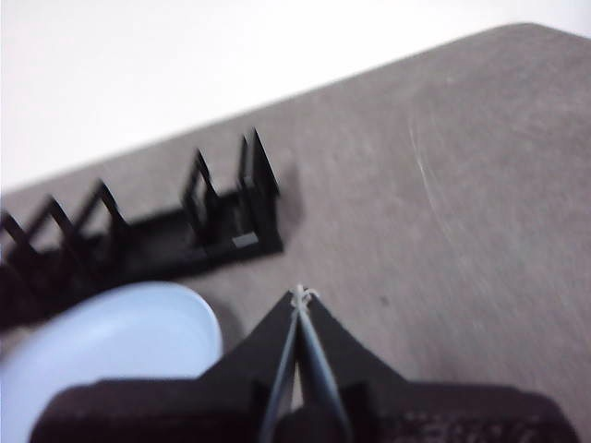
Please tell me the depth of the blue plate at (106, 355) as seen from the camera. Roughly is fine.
34 centimetres
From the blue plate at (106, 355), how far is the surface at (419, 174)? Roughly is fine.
32 centimetres
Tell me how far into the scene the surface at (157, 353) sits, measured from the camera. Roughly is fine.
32 centimetres
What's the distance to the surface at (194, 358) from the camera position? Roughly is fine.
31 centimetres
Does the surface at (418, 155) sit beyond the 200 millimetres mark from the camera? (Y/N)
Y
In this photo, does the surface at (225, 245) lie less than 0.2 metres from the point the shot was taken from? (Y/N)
N
